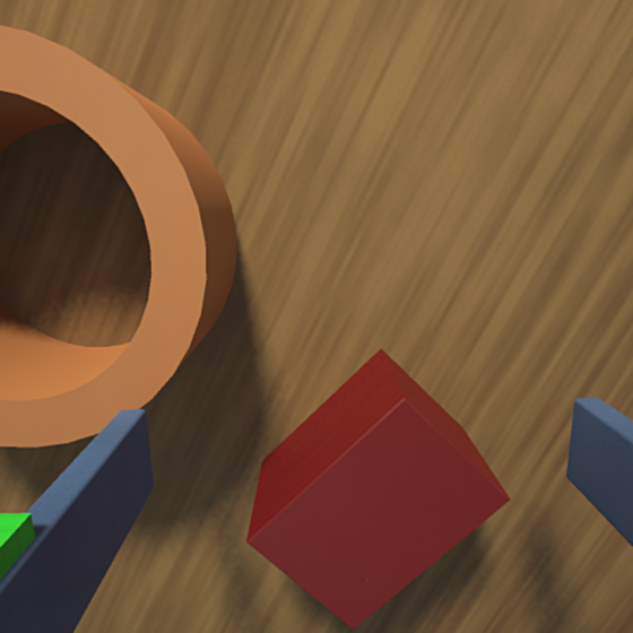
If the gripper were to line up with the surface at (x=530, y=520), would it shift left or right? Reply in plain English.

Compared with the jaws, the surface at (x=530, y=520) is off to the right.

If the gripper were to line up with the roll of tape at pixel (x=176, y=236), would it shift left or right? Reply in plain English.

Compared with the jaws, the roll of tape at pixel (x=176, y=236) is off to the left.

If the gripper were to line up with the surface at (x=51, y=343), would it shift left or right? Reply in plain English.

Compared with the jaws, the surface at (x=51, y=343) is off to the left.

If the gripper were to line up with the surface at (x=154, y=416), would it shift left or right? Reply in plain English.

Compared with the jaws, the surface at (x=154, y=416) is off to the left.

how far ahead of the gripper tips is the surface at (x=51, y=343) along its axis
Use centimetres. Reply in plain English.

Depth-wise, along the approach, the surface at (x=51, y=343) lies in front of the fingers by 4.9 centimetres.

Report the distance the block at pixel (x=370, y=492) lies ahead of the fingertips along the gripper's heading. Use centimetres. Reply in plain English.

The remaining forward travel before the fingers are even with the block at pixel (x=370, y=492) is 0.6 centimetres.

